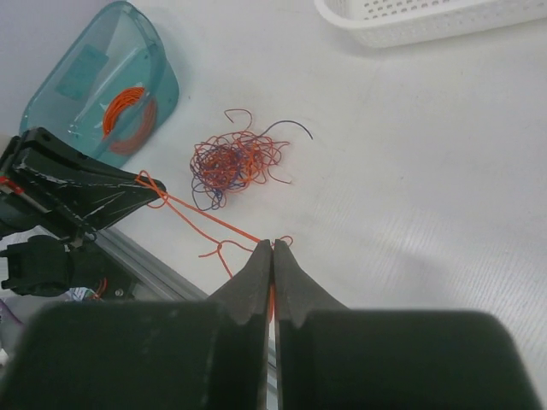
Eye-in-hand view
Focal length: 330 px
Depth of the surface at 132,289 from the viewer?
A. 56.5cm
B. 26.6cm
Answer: A. 56.5cm
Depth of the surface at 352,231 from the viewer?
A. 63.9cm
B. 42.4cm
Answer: B. 42.4cm
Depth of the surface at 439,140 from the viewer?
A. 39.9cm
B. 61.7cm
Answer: A. 39.9cm
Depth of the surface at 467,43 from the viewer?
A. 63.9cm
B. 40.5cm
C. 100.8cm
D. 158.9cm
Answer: B. 40.5cm
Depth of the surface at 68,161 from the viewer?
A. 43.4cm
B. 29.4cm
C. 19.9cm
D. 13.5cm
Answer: B. 29.4cm
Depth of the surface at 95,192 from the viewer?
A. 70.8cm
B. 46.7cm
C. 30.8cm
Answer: C. 30.8cm
